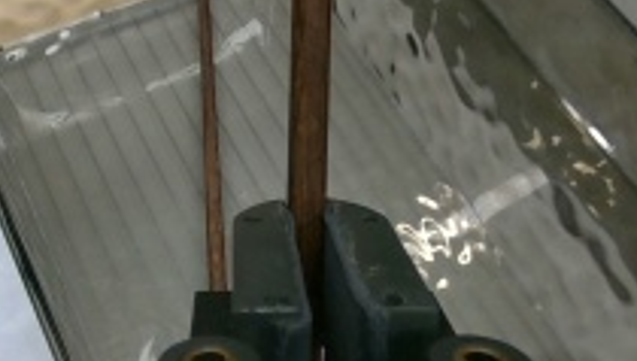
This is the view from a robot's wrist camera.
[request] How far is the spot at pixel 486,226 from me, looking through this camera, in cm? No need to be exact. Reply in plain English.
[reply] Close to 25 cm.
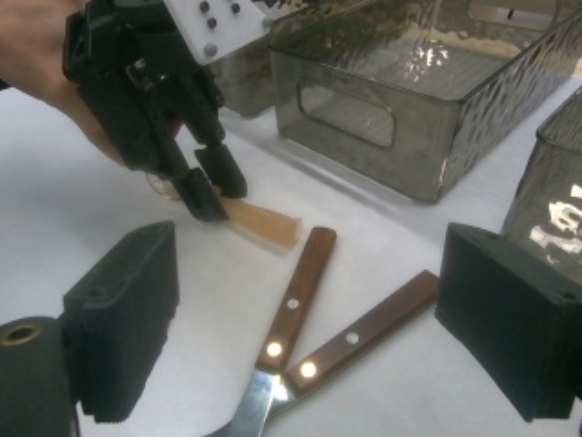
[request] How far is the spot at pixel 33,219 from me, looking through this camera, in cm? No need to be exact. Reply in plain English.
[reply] Close to 28 cm.
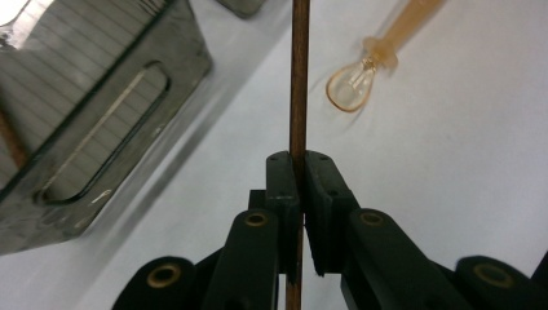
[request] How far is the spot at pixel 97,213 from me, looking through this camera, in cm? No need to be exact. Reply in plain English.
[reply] Close to 17 cm.
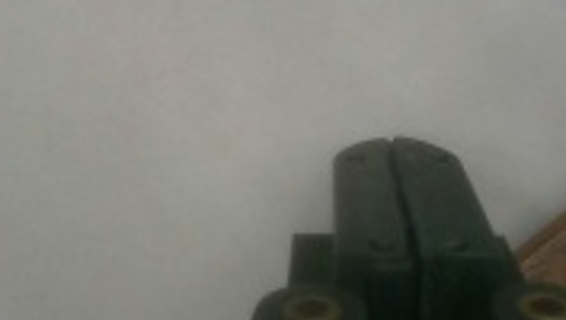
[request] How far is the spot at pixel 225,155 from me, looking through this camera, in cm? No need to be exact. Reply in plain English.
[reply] Close to 12 cm.
